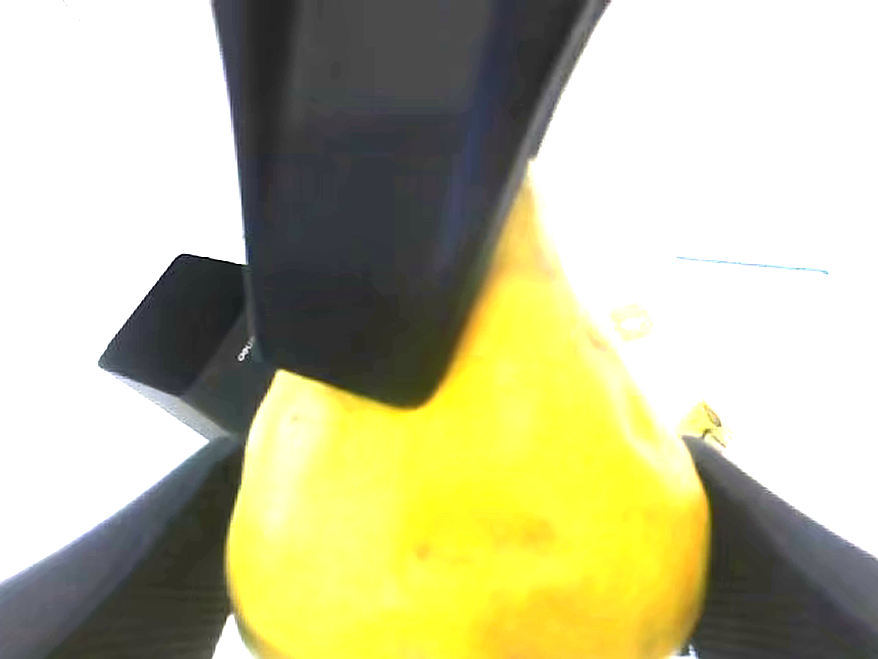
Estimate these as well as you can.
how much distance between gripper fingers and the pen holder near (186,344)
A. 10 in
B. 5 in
A.
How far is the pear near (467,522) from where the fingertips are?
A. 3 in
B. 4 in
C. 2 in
C.
